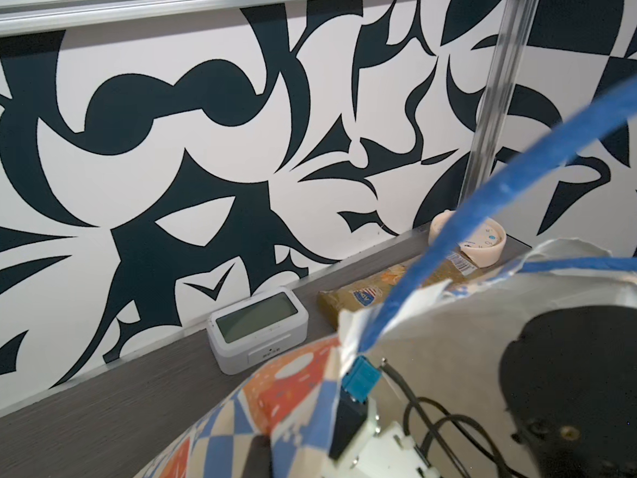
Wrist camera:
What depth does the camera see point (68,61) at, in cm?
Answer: Somewhere near 35.0 cm.
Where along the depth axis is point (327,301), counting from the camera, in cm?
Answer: I'd estimate 56.0 cm.
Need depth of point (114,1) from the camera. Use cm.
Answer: That's 34.0 cm.
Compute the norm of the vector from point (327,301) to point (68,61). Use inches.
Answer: About 16.9 in, straight-line.
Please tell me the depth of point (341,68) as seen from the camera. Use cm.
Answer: The depth is 56.8 cm.
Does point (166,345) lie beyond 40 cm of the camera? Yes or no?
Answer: yes
